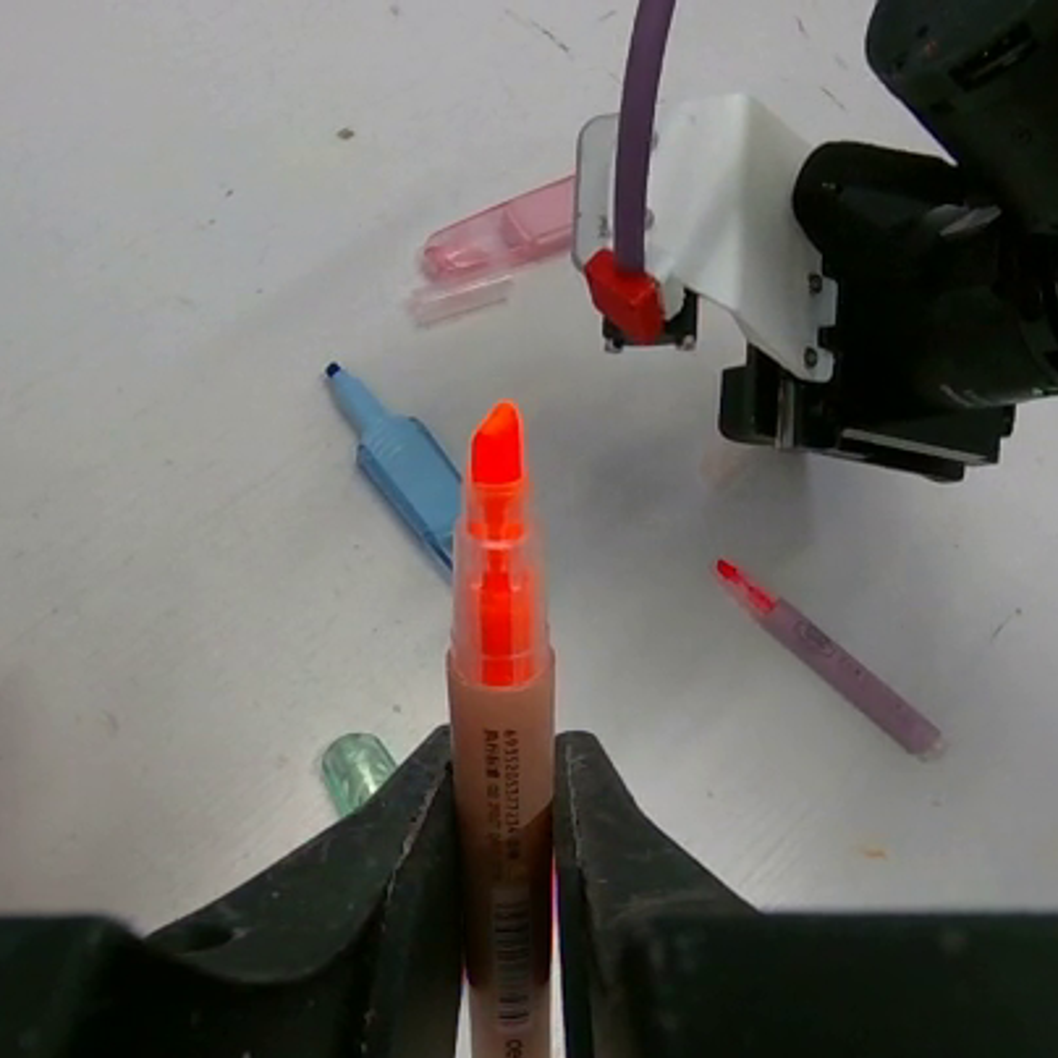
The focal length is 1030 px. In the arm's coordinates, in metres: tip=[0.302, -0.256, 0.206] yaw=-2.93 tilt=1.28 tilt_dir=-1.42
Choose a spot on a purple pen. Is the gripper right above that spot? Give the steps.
Purple pen: at (789, 627)
Spot straight below the gripper: (406, 914)
Offset right in the picture ≈ 0.132 m
Offset up in the picture ≈ 0.106 m
Picture right, in the arm's axes = (cos(yaw), sin(yaw)) = (cos(-2.93), sin(-2.93)) = (-0.978, -0.210)
Picture up, in the arm's axes = (-sin(yaw), cos(yaw)) = (0.210, -0.978)
Move = offset right × picture right + offset up × picture up = 0.132 × (-0.978, -0.210) + 0.106 × (0.210, -0.978) = (-0.107, -0.131) m
Goal = tip + move = (0.302, -0.256) + (-0.107, -0.131) = (0.195, -0.387) m
Distance to move = √((-0.107)² + (-0.131)²) = 0.169 m
Lined up (within 0.02 m)? 0.169 ≥ 0.02, so no
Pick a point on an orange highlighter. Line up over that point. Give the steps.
Orange highlighter: at (498, 648)
Spot straight below the gripper: (406, 914)
Offset right in the picture ≈ -0.010 m (measured in the arm's xy plane; from this camera angle, the point appears right of the landing spot)
Offset up in the picture ≈ -0.005 m (measured in the arm's xy plane; from this camera angle, the point appears above the landing spot)
Picture right, in the arm's axes = (cos(yaw), sin(yaw)) = (cos(-2.93), sin(-2.93)) = (-0.978, -0.210)
Picture up, in the arm's axes = (-sin(yaw), cos(yaw)) = (0.210, -0.978)
Move = offset right × picture right + offset up × picture up = -0.010 × (-0.978, -0.210) + (-0.005) × (0.210, -0.978) = (0.009, 0.007) m
Goal = tip + move = (0.302, -0.256) + (0.009, 0.007) = (0.311, -0.249) m
Distance to move = √(0.009² + 0.007²) = 0.011 m
Lined up before the move (within 0.02 m)? 0.011 < 0.02, so yes
